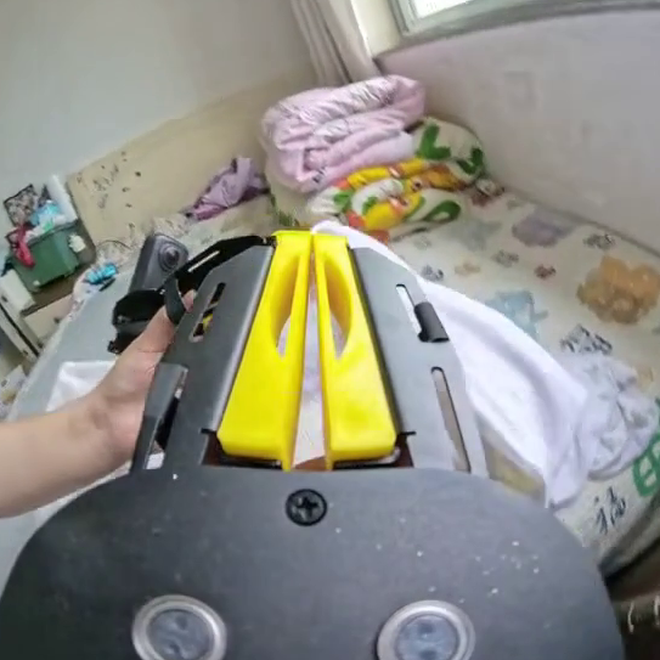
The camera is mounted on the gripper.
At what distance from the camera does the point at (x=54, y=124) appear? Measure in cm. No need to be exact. ~153cm.
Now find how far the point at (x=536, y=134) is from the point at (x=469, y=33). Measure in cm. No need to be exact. ~38cm.
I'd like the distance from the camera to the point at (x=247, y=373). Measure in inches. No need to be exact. ~3in.
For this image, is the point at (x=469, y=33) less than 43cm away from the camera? Nope.
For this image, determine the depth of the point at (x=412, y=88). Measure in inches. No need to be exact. ~36in.
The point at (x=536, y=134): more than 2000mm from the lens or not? Nope.
